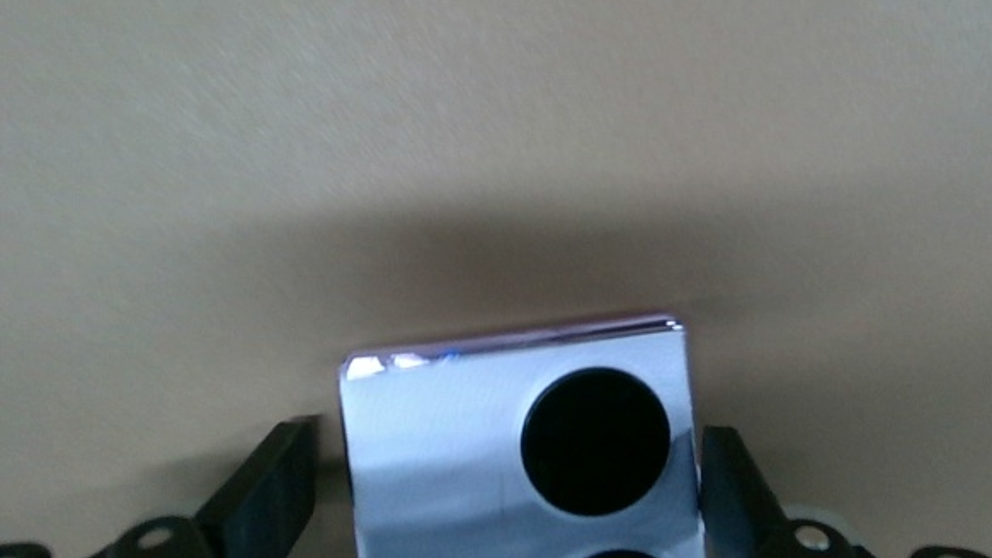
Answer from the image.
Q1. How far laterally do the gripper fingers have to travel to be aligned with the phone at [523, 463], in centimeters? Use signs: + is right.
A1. 0.5

